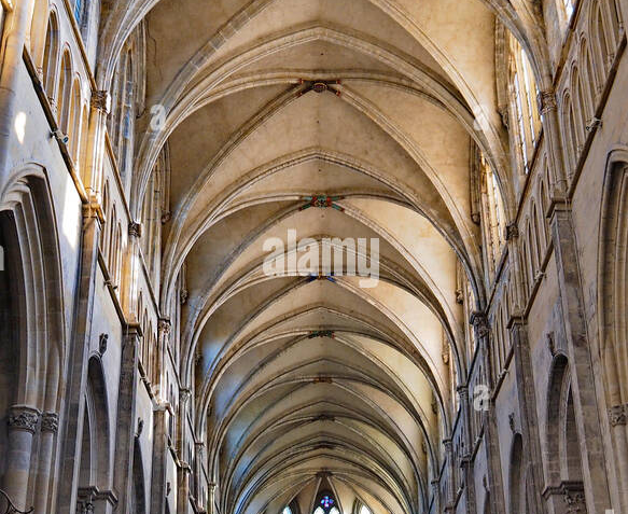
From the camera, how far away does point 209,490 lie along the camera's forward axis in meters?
40.0

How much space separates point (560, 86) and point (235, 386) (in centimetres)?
2481

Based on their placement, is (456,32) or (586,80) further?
(456,32)

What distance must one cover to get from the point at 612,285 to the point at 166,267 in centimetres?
1501

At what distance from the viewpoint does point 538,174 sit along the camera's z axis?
2151 cm

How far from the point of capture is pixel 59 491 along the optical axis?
53.0 feet

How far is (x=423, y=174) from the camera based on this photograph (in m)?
30.1

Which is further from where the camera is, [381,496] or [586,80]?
[381,496]

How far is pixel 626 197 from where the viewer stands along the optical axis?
1557 centimetres

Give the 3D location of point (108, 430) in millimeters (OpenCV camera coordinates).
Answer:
(-4129, 3488, 20532)

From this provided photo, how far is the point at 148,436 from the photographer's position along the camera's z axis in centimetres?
2587

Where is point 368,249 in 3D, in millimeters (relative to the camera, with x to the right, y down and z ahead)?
(1862, -236, 34891)

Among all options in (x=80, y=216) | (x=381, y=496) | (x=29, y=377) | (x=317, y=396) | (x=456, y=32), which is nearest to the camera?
(x=29, y=377)

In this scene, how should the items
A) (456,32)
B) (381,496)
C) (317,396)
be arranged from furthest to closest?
(381,496) → (317,396) → (456,32)

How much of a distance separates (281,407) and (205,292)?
48.2 feet

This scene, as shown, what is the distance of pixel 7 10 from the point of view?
537 inches

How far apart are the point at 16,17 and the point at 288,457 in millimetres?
40766

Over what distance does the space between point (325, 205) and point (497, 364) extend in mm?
8673

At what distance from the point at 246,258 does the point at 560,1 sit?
55.2 feet

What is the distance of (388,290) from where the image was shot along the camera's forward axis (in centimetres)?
3741

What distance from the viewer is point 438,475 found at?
39.1 m

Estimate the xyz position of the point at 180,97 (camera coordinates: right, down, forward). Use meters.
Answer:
(-3.22, -3.83, 25.08)

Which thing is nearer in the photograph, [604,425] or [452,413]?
[604,425]
